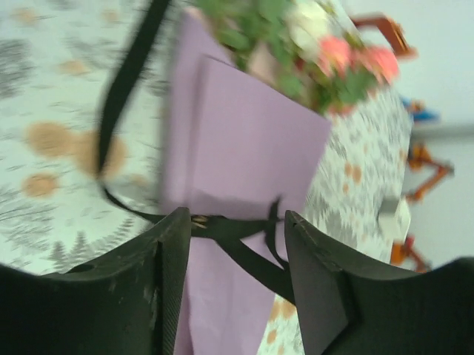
[request] Would the ribbon near (237, 229) be close enough for the gripper fingertips to reach if they can move at most 0.099 m in a straight line? Reply YES or NO.
[reply] NO
[request] Assuming the ribbon near (237, 229) stays put, should the blooms near (315, 44) be carried down or up in the picture to reach it?
[reply] down
[request] If the robot picked up the ribbon near (237, 229), which horizontal direction would it need to carry it to reach the blooms near (315, 44)?
[reply] right
[request] Is the paper near (244, 148) at a distance of more than 0.12 m from the gripper's fingertips, in a straight line? Reply YES or NO.
[reply] YES
